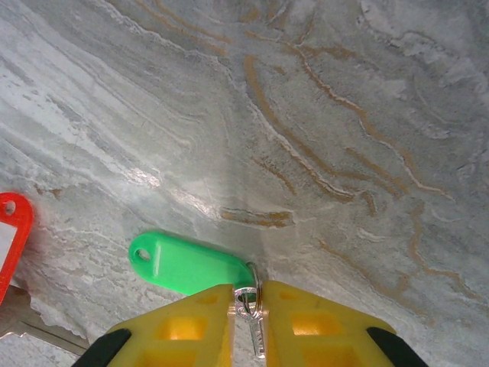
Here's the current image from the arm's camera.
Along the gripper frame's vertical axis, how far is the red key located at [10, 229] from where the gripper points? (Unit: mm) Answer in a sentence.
In the wrist camera image, the vertical offset of the red key located at [10, 229] from the gripper's pointing line is 7 mm up.
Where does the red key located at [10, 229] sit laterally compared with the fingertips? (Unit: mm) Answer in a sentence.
The TCP must translate sideways to align with the red key located at [10, 229], by 92 mm to the left.
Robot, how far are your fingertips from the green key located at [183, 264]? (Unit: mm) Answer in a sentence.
The separation between the fingertips and the green key located at [183, 264] measures 29 mm.
